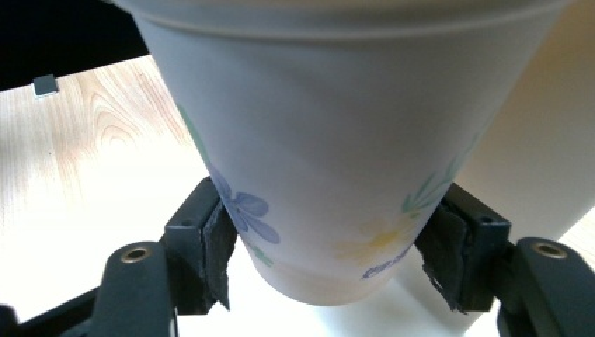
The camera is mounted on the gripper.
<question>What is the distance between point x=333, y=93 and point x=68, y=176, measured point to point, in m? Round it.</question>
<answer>0.27 m.</answer>
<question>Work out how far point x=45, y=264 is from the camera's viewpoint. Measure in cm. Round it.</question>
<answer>18 cm.</answer>
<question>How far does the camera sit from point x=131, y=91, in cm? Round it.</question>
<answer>33 cm.</answer>
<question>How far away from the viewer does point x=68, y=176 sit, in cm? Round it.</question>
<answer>24 cm.</answer>
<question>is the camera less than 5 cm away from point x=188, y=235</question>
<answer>No.</answer>
